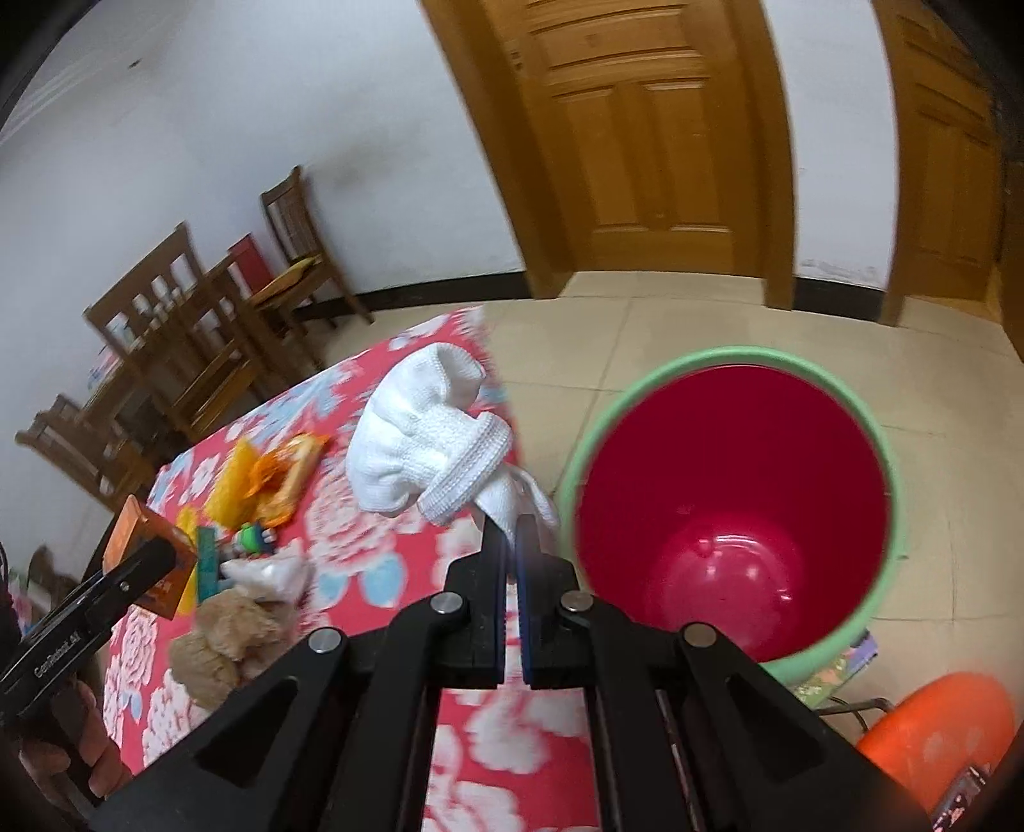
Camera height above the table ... 19 centimetres.
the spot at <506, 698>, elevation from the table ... 0 centimetres.
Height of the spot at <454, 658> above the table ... 12 centimetres.
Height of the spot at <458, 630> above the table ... 12 centimetres.
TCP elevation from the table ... 8 centimetres.
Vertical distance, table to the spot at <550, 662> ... 12 centimetres.
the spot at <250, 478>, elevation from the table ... 4 centimetres.
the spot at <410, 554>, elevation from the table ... 0 centimetres.
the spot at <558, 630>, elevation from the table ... 11 centimetres.
